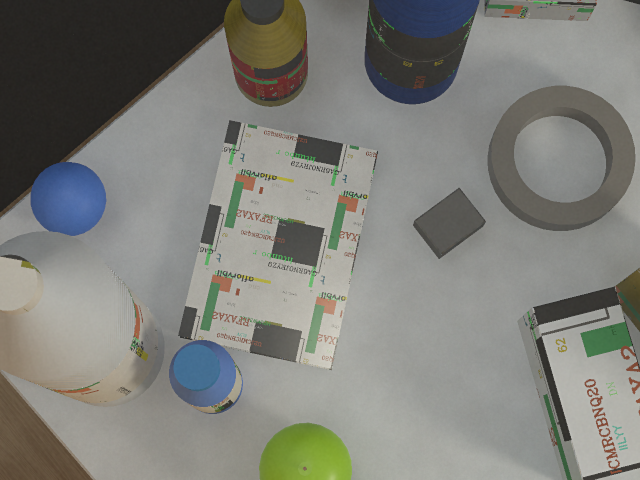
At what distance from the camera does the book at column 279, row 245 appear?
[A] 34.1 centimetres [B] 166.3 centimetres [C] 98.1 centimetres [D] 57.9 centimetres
[C] 98.1 centimetres
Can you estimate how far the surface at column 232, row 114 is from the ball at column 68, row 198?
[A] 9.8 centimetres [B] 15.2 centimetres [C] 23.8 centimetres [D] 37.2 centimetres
[B] 15.2 centimetres
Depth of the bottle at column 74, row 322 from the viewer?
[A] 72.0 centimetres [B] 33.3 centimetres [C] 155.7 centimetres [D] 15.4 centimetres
[A] 72.0 centimetres
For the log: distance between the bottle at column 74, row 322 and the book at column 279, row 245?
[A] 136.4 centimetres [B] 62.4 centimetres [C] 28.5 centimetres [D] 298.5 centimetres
[C] 28.5 centimetres
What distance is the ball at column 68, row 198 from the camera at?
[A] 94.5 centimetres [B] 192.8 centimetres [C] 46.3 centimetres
[A] 94.5 centimetres
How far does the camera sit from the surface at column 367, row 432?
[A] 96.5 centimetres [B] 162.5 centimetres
[A] 96.5 centimetres
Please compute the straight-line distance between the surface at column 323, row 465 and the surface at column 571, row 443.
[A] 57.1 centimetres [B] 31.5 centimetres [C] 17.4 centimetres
[C] 17.4 centimetres
